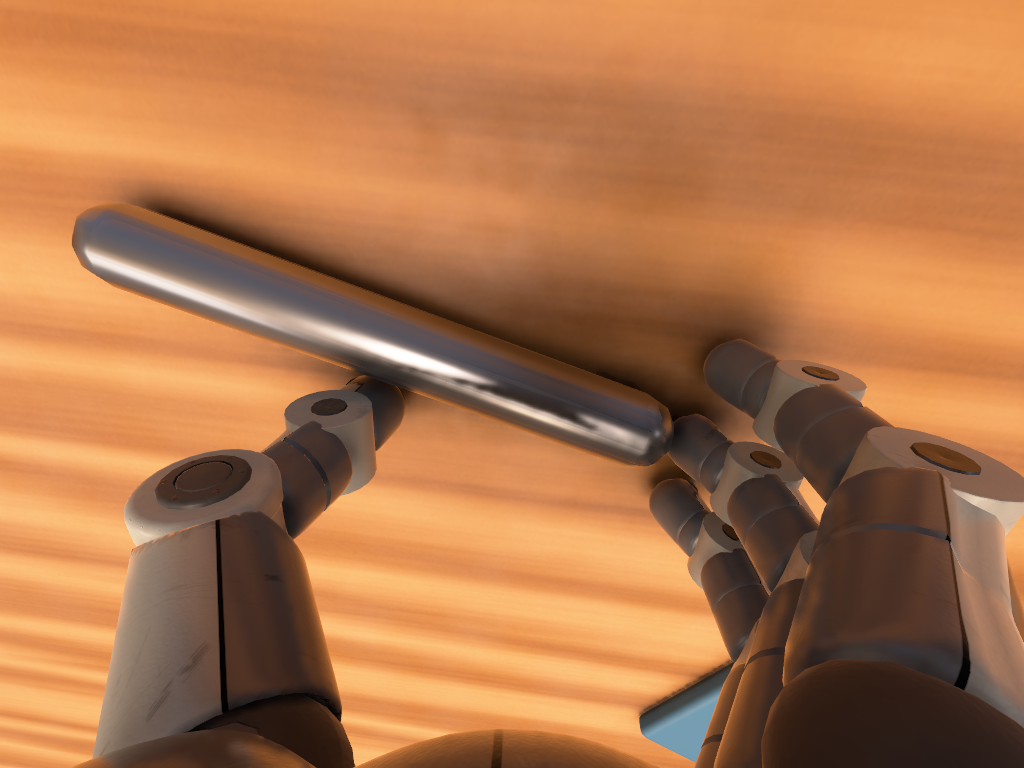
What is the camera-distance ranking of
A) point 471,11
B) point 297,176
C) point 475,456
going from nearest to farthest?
point 471,11, point 297,176, point 475,456

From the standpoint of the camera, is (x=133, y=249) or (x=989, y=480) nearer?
(x=989, y=480)

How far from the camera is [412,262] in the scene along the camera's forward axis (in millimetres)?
144

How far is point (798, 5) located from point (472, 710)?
365 mm

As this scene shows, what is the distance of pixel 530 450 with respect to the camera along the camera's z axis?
17.5 centimetres

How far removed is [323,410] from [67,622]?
0.972 ft

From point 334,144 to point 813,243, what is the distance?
0.16 meters

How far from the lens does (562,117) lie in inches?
4.81

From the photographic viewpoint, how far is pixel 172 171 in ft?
0.45

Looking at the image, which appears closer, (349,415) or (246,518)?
(246,518)

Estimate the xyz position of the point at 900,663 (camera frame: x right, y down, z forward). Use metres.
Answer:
(0.040, 0.029, 0.042)

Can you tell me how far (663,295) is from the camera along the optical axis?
14.2 cm

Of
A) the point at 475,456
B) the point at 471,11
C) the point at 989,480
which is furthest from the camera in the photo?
the point at 475,456

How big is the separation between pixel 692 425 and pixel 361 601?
0.655ft

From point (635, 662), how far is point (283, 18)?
1.040ft

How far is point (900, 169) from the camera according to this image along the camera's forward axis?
0.398ft

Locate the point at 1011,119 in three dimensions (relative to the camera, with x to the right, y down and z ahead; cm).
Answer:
(13.9, -7.4, 11.4)

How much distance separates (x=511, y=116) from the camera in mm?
123

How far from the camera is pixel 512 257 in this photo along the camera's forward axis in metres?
0.14

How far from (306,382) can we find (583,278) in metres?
0.12

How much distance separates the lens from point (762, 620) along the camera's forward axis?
87 millimetres

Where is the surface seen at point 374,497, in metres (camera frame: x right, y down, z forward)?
(-0.065, 0.054, 0.193)

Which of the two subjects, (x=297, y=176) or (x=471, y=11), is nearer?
(x=471, y=11)
